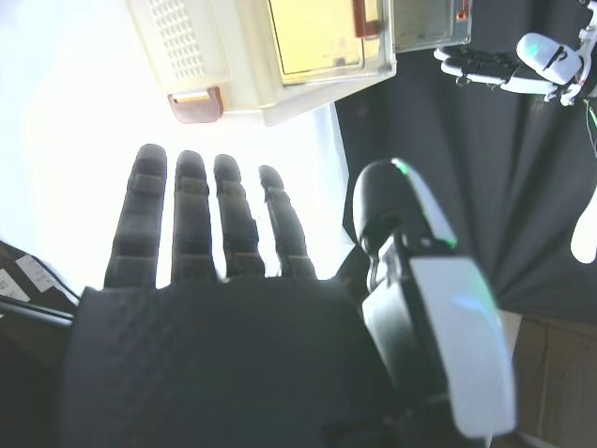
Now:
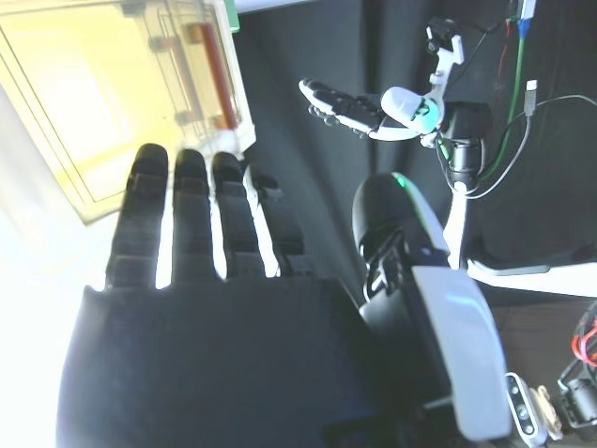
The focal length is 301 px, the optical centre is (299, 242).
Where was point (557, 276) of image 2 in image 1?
out of view
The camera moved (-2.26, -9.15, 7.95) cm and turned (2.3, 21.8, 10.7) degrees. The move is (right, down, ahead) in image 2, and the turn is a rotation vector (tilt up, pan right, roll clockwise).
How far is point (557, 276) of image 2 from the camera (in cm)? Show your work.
Match in image 1: out of view, so can't triangulate
Depth ≈ 43.2 cm
